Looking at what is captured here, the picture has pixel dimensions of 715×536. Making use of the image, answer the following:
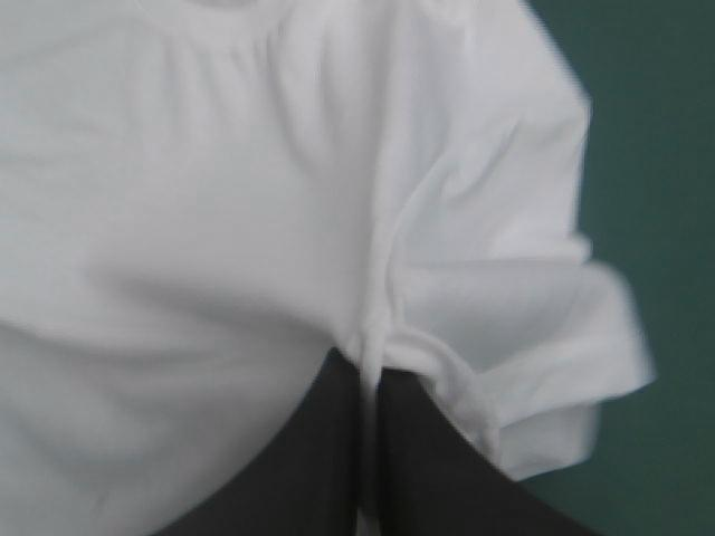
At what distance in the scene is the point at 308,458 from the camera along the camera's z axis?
0.252ft

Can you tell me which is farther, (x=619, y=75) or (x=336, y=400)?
(x=619, y=75)

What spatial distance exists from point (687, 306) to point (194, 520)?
26.0 centimetres

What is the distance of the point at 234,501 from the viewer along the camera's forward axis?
0.066 metres

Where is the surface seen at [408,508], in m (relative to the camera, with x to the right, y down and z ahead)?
(0.006, 0.032, 0.066)

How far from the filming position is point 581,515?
0.803 ft

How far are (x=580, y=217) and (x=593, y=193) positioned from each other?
1.4 cm

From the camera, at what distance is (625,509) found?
0.243 metres

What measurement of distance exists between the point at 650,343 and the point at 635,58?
5.73 inches

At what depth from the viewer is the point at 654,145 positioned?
0.907ft

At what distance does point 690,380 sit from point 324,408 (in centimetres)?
22.5

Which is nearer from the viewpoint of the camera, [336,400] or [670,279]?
[336,400]

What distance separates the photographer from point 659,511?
0.240 metres

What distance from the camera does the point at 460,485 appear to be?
0.229 feet

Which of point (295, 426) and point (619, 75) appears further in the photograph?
point (619, 75)

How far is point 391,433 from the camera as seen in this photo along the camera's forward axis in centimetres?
8.5

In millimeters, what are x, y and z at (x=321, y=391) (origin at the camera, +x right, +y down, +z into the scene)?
(-6, 26, 97)

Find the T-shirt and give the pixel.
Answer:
(169, 223)
